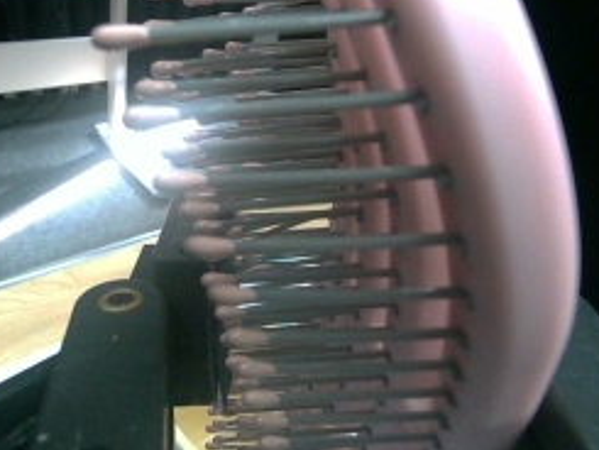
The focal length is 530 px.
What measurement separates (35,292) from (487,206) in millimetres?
465

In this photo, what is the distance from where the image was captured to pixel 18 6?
1.580 metres

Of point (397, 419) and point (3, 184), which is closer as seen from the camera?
point (397, 419)

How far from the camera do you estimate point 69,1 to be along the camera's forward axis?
1680mm

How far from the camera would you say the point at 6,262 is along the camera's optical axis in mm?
1301

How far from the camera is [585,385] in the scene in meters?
0.067

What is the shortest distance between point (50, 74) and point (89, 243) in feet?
1.900

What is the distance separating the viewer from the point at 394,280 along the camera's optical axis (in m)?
0.064

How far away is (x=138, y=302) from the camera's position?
0.076 metres

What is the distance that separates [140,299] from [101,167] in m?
1.782

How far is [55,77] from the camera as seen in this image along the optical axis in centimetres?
159.6

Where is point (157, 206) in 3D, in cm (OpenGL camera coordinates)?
(-44.1, 5.7, -161.7)

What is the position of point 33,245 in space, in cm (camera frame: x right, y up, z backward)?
(-71.6, -5.7, -137.1)

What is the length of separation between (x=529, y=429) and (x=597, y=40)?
109.3 centimetres

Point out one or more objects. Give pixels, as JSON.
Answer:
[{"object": "bristles", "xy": [284, 236]}]

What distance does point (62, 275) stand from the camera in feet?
1.532

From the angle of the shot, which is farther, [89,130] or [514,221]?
[89,130]

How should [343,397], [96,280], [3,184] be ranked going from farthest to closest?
[3,184] → [96,280] → [343,397]
